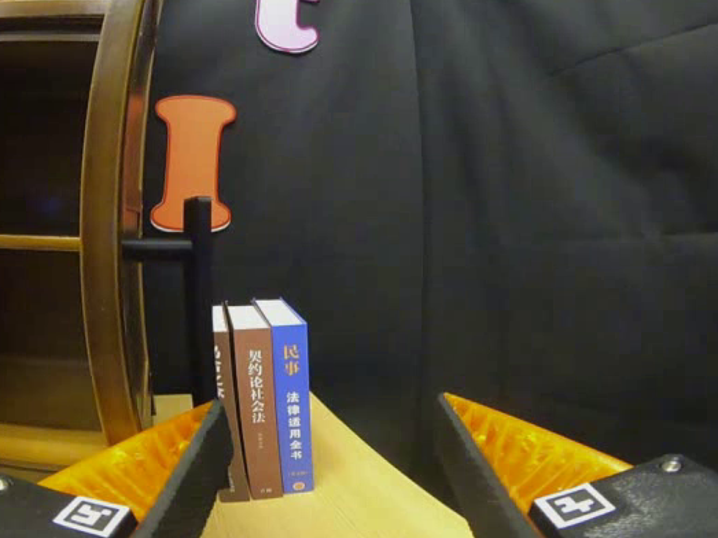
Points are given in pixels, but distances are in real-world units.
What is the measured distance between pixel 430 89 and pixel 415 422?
3.012ft

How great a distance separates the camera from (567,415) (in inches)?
27.09

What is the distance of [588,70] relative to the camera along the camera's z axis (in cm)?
63.7

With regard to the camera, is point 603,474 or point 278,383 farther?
point 278,383

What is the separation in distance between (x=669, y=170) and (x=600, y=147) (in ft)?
0.455

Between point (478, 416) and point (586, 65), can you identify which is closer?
point (478, 416)

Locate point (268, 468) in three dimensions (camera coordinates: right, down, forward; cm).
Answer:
(-10.1, 28.0, 47.9)

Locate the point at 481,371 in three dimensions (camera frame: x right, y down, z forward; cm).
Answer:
(25.1, 24.4, 86.4)

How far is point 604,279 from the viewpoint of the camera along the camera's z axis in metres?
0.652

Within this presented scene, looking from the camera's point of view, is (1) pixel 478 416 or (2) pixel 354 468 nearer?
(1) pixel 478 416

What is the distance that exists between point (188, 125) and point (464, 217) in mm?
612

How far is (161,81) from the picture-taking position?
750 mm

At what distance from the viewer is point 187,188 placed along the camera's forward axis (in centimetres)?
80.2

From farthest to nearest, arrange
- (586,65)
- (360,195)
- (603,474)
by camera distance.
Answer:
(360,195) > (586,65) > (603,474)

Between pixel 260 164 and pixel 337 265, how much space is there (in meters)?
0.292

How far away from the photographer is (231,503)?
47.1 cm

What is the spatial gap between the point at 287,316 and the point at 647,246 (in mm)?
552

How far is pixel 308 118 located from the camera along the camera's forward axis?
88.6 cm

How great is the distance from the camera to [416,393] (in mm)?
1021

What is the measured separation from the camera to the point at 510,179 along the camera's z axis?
0.807 metres

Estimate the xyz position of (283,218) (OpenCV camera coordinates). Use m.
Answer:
(-0.155, -0.116, 0.892)

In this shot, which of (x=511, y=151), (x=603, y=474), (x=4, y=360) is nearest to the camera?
(x=603, y=474)

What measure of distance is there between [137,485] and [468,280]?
859 millimetres
